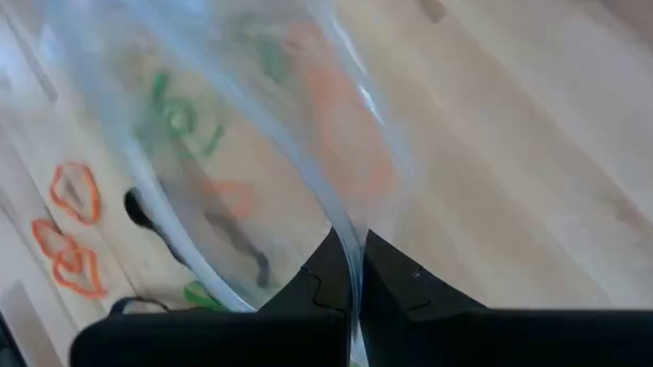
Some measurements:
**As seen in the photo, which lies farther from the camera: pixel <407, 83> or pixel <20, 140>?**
It's pixel <20, 140>.

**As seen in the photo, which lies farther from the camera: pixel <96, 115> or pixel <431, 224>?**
It's pixel <96, 115>.

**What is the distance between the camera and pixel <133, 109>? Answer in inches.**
Roughly 12.4in.

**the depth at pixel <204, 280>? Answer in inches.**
I'd say 11.7in.

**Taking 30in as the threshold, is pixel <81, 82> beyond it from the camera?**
Nope.

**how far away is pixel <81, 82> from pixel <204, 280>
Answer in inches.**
9.1in

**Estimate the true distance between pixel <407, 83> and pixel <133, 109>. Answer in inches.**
Roughly 9.7in.

